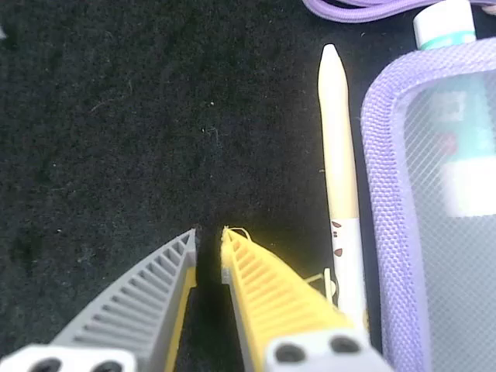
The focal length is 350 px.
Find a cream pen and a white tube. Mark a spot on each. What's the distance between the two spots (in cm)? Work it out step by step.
Cream pen: pixel (339, 155), depth ~ 14.6 cm
White tube: pixel (443, 26), depth ~ 14.7 cm
Offset in the image plane ~ 6.9 cm
Depth offset = 14.7 - 14.6 = 0.1 cm
Distance = sqrt(offset in the image plane**2 + depth offset**2) = sqrt(6.9**2 + 0.1**2) = 6.9 cm
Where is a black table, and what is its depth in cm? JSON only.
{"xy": [117, 116], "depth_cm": 15.2}
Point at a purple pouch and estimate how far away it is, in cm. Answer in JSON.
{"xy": [380, 194], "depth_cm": 14.3}
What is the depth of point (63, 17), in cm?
15.6
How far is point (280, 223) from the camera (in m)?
0.150
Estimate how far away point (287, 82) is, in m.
0.156
